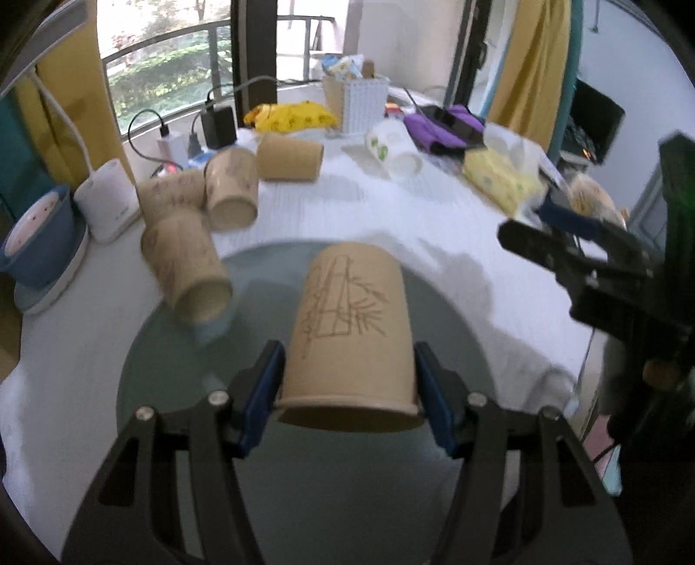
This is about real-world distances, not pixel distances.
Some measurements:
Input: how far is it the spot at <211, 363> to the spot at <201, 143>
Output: approximately 35.9 cm
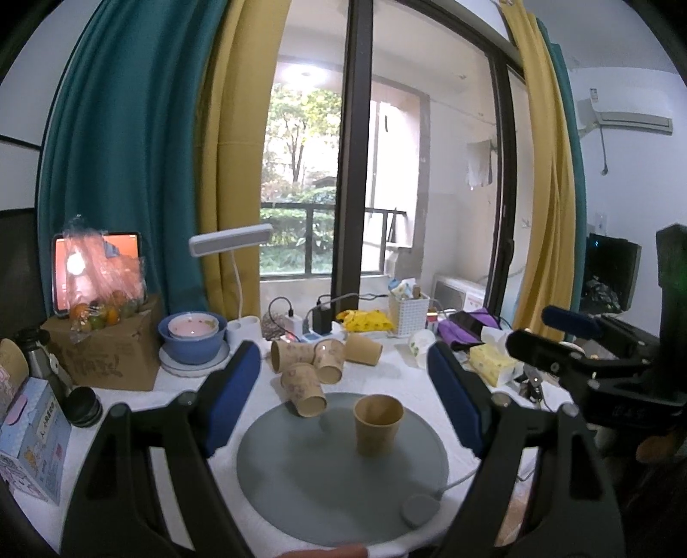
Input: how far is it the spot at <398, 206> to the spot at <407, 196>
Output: approximately 5.8 cm
